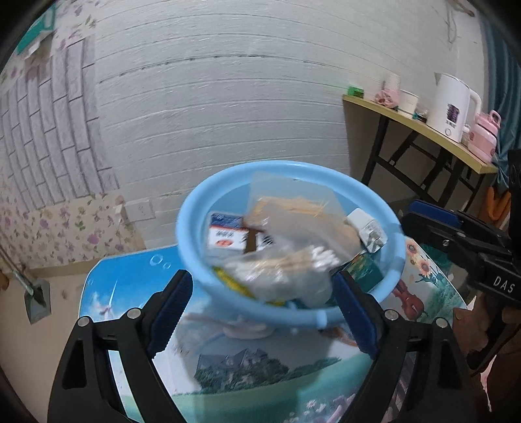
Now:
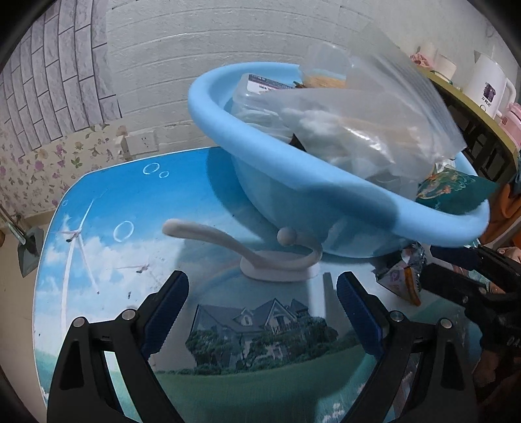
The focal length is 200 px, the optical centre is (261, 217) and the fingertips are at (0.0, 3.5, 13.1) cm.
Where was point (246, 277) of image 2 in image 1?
[228, 337]
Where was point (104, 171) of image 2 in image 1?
[118, 259]
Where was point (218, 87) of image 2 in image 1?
[193, 216]
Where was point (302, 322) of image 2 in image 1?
[264, 362]
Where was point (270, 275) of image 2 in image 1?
[243, 335]
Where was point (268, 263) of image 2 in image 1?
[240, 329]
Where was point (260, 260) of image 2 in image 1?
[235, 328]
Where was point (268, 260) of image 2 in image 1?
[240, 327]
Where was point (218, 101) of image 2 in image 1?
[193, 231]
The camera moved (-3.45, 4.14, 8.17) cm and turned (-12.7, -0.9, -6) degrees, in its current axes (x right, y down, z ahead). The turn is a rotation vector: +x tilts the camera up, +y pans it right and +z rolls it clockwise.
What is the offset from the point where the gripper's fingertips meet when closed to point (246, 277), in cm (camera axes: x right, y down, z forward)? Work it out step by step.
Same point in image 1: (228, 337)
Lens distortion: too large to triangulate
Estimated depth: about 13.1 cm
Right of the camera = (x - centre x) * depth / focal length = (246 - 261) * 13.1 / 200 = -1.0 cm
Down from the camera = (y - centre y) * depth / focal length = (277 - 217) * 13.1 / 200 = 3.9 cm
From the fingertips = (right, down, depth) - fingertips = (-1.0, 3.9, 13.1) - (0.0, 3.5, 13.1) = (-1.0, 0.4, 0.0) cm
Between the fingers? yes
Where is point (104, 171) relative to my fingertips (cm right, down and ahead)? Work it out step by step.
Same point in image 1: (118, 259)
Lens distortion: too large to triangulate
Estimated depth: about 18.6 cm
Right of the camera: about -19.6 cm
Down from the camera: about -5.8 cm
From the fingertips = (right, down, depth) - fingertips = (-19.6, -5.8, 18.6) - (0.0, 3.5, 13.1) = (-19.6, -9.3, 5.5) cm
Between the fingers? no
